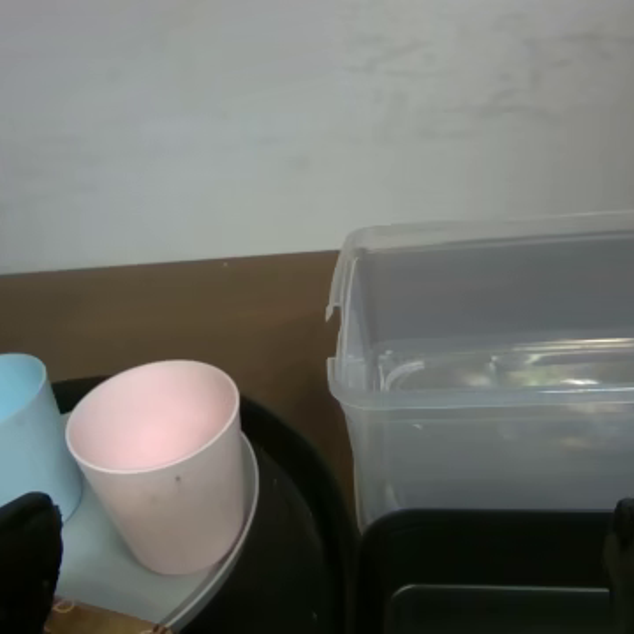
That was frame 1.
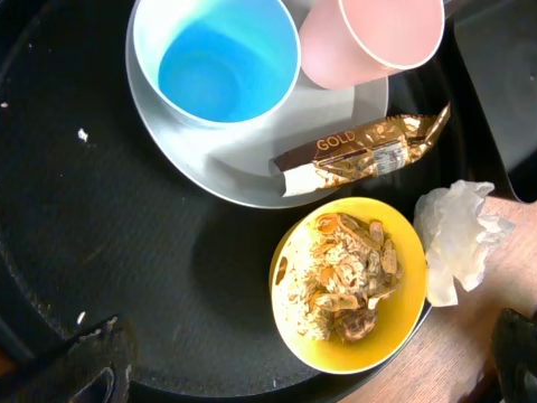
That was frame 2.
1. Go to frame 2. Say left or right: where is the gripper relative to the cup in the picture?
left
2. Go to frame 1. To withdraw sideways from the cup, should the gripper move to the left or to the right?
right
